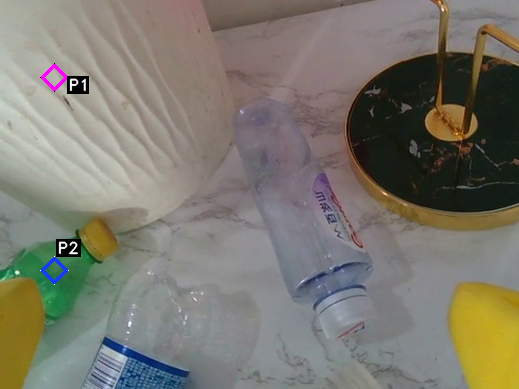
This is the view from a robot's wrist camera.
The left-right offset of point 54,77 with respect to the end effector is 10.3 centimetres to the left.
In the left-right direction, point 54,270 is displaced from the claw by 13.8 centimetres to the left.
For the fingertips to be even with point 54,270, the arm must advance 16.0 centimetres.
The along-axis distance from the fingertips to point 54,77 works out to 14.4 centimetres.
